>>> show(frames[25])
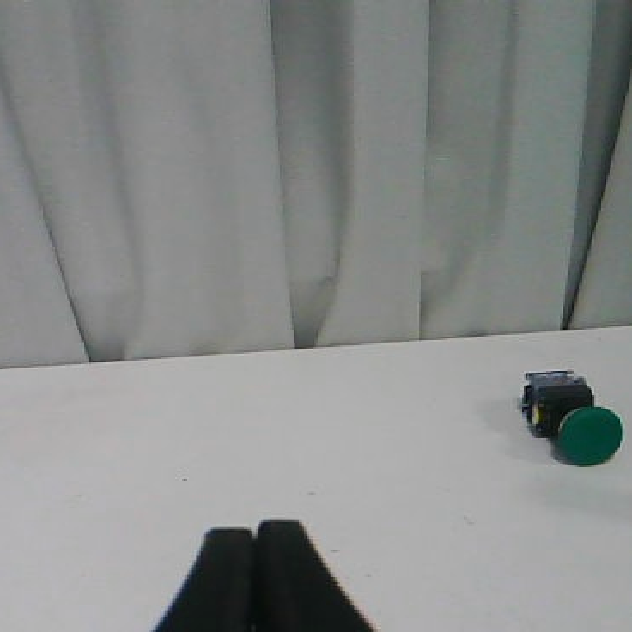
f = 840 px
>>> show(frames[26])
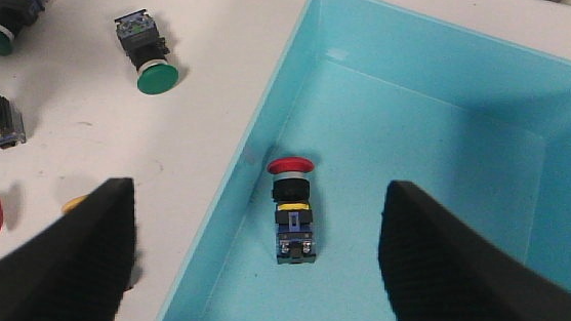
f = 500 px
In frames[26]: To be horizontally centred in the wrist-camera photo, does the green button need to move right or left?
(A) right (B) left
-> A
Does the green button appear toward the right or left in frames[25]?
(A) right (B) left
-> A
